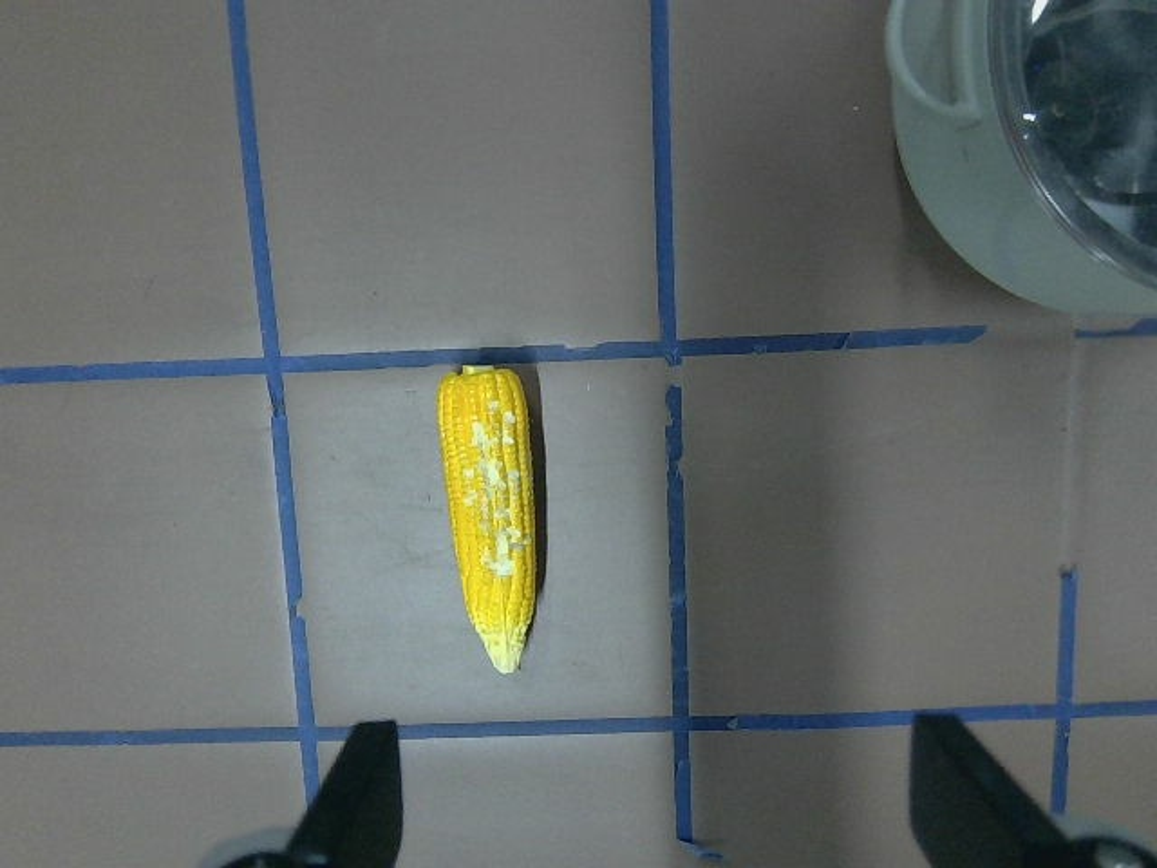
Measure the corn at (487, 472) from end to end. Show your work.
True span ≈ 18.2 cm
Edge pixels: (479, 365), (503, 672)
Span in the image = √((503 − 479)² + (672 − 365)²) = 308 px
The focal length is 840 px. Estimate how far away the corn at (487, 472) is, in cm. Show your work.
Depth = focal length × true span ÷ span in the image = 840 × 18.2 ÷ 308 = 49.6 cm
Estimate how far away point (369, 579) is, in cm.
52.0
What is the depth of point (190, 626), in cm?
52.8
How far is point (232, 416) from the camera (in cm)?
50.6
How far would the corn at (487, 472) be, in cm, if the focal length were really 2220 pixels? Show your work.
Depth = focal length × true span ÷ span in the image = 2220 × 18.2 ÷ 308 = 131.2 cm
